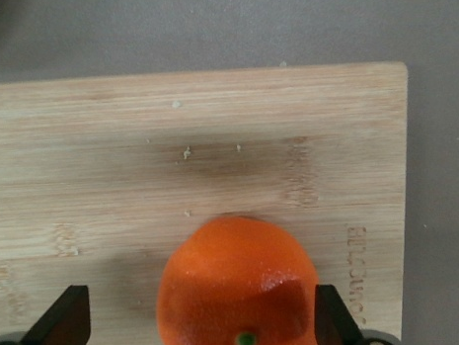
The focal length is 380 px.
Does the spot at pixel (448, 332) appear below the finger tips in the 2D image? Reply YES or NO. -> YES
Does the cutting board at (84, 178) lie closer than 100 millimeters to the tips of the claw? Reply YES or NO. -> YES
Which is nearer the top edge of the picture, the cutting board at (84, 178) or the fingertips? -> the cutting board at (84, 178)
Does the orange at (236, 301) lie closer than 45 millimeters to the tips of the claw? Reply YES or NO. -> YES
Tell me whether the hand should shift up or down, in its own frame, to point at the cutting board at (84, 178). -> up
